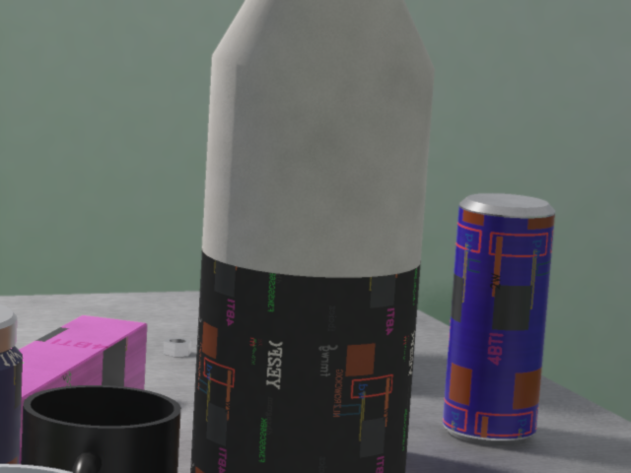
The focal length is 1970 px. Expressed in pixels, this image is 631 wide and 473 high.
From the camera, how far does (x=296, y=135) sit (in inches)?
29.14

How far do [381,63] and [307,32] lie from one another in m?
0.030

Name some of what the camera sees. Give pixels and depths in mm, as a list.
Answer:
- can (498, 318): 1074 mm

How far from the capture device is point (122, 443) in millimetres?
806

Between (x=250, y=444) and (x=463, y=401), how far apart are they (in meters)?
0.340

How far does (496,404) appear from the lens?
1.082 m

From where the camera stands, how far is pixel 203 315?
0.781 meters

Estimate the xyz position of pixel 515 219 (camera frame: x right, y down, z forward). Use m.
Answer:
(0.108, -0.009, 1.063)

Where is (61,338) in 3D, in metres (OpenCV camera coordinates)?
(-0.141, 0.056, 1.090)

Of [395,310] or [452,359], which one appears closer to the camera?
[395,310]

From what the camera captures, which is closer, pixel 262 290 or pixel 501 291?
pixel 262 290

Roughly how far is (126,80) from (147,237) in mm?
294

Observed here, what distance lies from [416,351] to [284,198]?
56.3cm

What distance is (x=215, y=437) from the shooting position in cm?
77.7

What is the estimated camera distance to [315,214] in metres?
0.745

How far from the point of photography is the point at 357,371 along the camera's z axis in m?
0.761

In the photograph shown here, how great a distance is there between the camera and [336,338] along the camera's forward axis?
75.5cm

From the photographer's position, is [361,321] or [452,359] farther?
[452,359]
